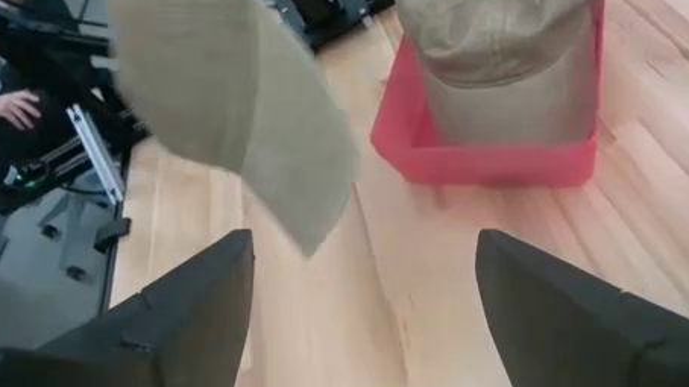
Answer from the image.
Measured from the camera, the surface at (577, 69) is 41.6cm away.
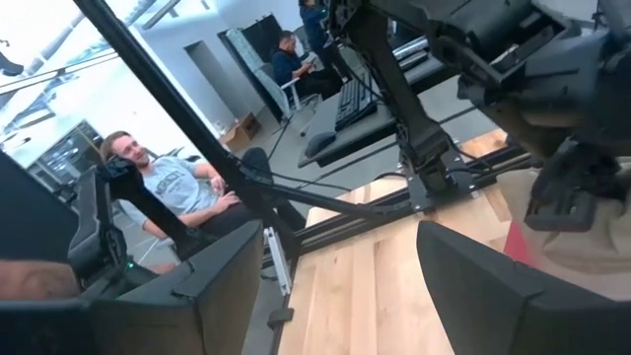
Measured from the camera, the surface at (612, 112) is 21.4cm away.
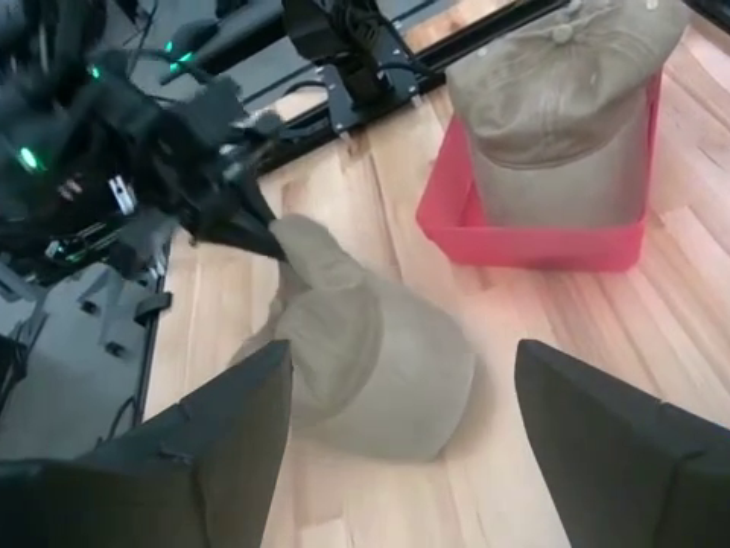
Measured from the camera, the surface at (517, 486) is 35.4cm away.
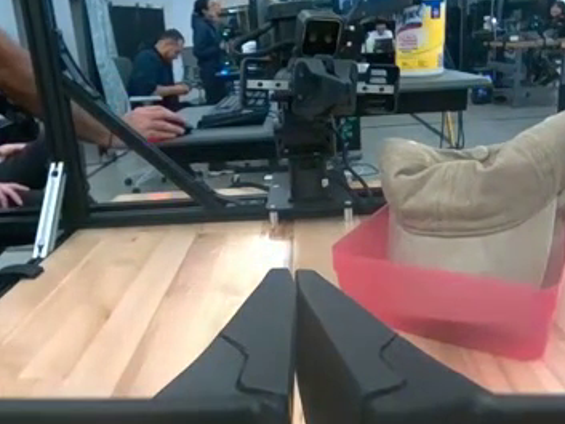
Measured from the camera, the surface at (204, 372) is 6.4cm away.
